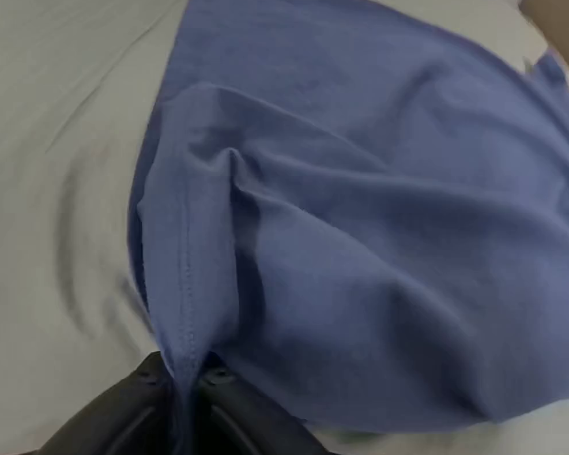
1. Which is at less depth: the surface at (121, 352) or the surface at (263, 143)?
the surface at (121, 352)
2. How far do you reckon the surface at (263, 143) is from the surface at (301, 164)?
around 0.9 inches
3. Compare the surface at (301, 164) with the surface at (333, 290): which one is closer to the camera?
the surface at (333, 290)
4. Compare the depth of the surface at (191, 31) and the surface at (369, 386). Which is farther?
the surface at (191, 31)
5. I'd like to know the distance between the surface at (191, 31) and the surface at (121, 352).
around 8.3 inches
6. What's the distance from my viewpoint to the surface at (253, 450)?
around 2.4 inches
